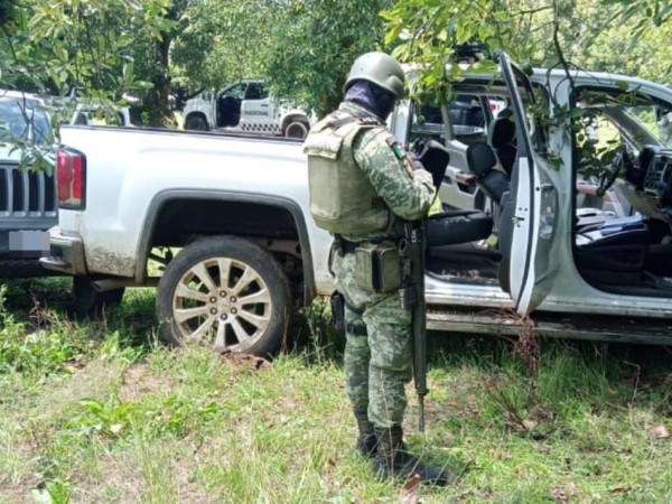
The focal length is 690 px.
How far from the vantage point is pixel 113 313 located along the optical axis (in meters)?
5.17

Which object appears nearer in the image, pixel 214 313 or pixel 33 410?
pixel 33 410

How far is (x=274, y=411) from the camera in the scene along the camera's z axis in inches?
143

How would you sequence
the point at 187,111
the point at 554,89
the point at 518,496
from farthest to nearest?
the point at 187,111 > the point at 554,89 > the point at 518,496

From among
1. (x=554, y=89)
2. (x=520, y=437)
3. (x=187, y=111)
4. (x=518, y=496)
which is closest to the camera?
(x=518, y=496)

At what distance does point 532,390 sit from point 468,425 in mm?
462

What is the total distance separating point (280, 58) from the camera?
929 cm

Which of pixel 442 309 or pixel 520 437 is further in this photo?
pixel 442 309

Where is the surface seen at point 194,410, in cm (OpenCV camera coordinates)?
(-72, 80, 350)

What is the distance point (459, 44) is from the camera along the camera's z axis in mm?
3854

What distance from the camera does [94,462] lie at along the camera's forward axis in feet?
9.83

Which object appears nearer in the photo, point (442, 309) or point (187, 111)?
point (442, 309)

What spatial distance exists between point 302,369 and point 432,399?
0.80m

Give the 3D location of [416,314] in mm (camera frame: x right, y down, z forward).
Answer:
(348, 271, 3038)

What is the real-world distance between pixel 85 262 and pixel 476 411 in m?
2.50

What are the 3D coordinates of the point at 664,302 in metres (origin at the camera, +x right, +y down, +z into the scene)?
(1.88, 0.29, 4.04)

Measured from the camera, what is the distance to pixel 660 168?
449 centimetres

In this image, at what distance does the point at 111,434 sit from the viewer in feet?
10.8

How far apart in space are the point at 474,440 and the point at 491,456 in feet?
0.52

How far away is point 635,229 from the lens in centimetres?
484

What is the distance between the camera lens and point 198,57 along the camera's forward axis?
16.1 meters

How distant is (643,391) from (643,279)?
788 millimetres

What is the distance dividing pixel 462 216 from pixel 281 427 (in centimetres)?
158
